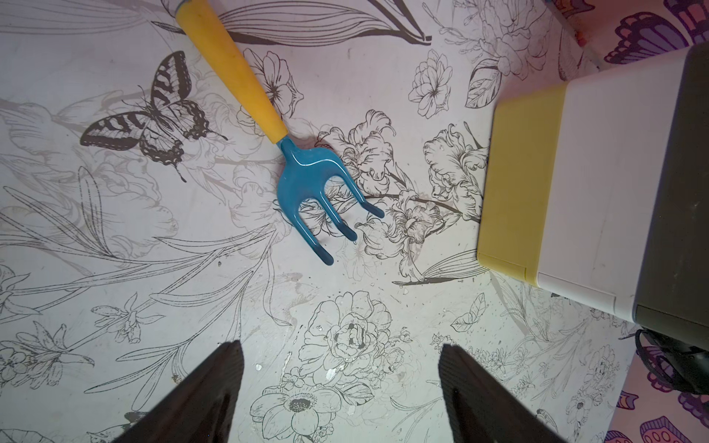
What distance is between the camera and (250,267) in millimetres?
228

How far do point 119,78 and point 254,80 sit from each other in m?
0.09

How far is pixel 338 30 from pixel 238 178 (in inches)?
6.12

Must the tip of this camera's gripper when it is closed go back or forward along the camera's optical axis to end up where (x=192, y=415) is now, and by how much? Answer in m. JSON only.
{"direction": "back", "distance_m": 0.030}

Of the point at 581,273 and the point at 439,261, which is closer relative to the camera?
the point at 581,273

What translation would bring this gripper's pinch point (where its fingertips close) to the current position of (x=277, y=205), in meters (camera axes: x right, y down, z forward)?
(-0.061, -0.061, 0.134)

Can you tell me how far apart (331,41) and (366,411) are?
38.1 centimetres

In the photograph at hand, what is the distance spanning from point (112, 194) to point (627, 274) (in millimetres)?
405

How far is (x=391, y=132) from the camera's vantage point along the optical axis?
0.26 m

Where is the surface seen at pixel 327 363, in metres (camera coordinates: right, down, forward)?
(-0.017, 0.150, 0.273)

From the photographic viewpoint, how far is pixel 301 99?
0.736ft

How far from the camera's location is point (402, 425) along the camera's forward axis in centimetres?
32.8

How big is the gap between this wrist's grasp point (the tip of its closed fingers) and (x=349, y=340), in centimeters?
20.1

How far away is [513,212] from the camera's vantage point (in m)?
0.28

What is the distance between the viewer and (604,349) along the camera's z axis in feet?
1.67

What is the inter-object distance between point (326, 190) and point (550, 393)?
1.819ft

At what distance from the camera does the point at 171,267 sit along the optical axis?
0.20 m

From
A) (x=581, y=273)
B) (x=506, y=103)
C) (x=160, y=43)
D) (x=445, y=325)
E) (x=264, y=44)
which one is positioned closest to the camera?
(x=160, y=43)

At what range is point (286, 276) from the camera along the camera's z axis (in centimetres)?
24.2

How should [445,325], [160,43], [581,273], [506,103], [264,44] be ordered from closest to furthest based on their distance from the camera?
[160,43] < [264,44] < [581,273] < [506,103] < [445,325]

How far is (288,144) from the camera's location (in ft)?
0.70

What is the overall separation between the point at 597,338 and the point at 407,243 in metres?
0.51

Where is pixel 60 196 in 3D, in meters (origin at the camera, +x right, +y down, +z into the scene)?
(-0.198, -0.013, 0.174)

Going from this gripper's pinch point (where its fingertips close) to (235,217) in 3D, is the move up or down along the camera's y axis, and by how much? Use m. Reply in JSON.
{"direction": "up", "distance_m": 0.050}

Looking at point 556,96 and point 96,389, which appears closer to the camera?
point 96,389

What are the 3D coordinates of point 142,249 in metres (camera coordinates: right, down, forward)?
(-0.158, 0.024, 0.196)

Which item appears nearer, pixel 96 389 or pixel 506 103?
pixel 96 389
